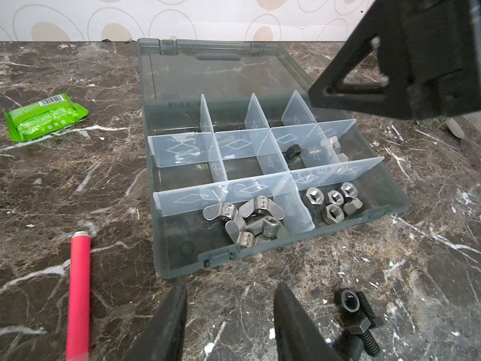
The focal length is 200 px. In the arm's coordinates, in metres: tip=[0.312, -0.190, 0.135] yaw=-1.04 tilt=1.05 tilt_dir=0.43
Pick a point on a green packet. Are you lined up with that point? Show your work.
Green packet: pixel (36, 119)
Spot straight below the gripper: (205, 310)
Offset right in the image ≈ -0.220 m
Offset up in the image ≈ 0.188 m
Image right, in the arm's axes = (cos(yaw), sin(yaw)) = (cos(-1.04), sin(-1.04)) = (0.506, -0.862)
Image up, in the arm's axes = (-sin(yaw), cos(yaw)) = (0.862, 0.506)
Move = offset right × image right + offset up × image up = -0.220 × (0.506, -0.862) + 0.188 × (0.862, 0.506) = (0.051, 0.285) m
Target = tip + move = (0.312, -0.190) + (0.051, 0.285) = (0.363, 0.095) m
Distance to move = √(0.051² + 0.285²) = 0.290 m
Lined up (within 0.02 m)? 0.290 ≥ 0.02, so no
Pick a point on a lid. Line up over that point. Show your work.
Lid: pixel (187, 69)
Spot straight below the gripper: (205, 310)
Offset right in the image ≈ -0.055 m
Offset up in the image ≈ 0.358 m
Image right, in the arm's axes = (cos(yaw), sin(yaw)) = (cos(-1.04), sin(-1.04)) = (0.506, -0.862)
Image up, in the arm's axes = (-sin(yaw), cos(yaw)) = (0.862, 0.506)
Move = offset right × image right + offset up × image up = -0.055 × (0.506, -0.862) + 0.358 × (0.862, 0.506) = (0.281, 0.229) m
Target = tip + move = (0.312, -0.190) + (0.281, 0.229) = (0.593, 0.039) m
Distance to move = √(0.281² + 0.229²) = 0.362 m
Lined up to begin with (within 0.02 m)? 0.362 ≥ 0.02, so no
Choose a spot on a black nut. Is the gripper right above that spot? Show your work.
Black nut: pixel (293, 152)
Spot straight below the gripper: (205, 310)
Offset right in the image ≈ 0.115 m
Offset up in the image ≈ 0.183 m
Image right, in the arm's axes = (cos(yaw), sin(yaw)) = (cos(-1.04), sin(-1.04)) = (0.506, -0.862)
Image up, in the arm's axes = (-sin(yaw), cos(yaw)) = (0.862, 0.506)
Move = offset right × image right + offset up × image up = 0.115 × (0.506, -0.862) + 0.183 × (0.862, 0.506) = (0.216, -0.007) m
Target = tip + move = (0.312, -0.190) + (0.216, -0.007) = (0.528, -0.197) m
Distance to move = √(0.216² + (-0.007)²) = 0.216 m
Lined up (within 0.02 m)? 0.216 ≥ 0.02, so no
